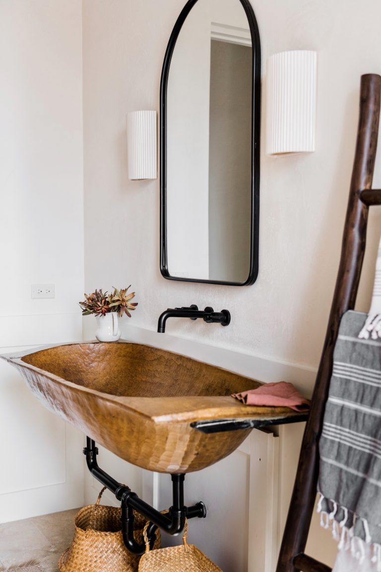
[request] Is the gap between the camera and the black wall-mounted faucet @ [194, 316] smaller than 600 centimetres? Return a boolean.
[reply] true
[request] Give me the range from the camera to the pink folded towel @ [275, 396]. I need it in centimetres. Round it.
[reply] 214 centimetres
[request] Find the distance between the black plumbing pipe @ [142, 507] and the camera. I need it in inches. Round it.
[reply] 101 inches
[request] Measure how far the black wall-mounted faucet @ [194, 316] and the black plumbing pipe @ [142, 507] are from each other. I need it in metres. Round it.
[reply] 0.59 metres
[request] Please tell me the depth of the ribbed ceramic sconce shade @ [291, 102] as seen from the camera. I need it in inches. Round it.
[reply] 88 inches
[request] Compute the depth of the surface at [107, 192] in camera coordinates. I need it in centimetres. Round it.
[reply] 350 centimetres
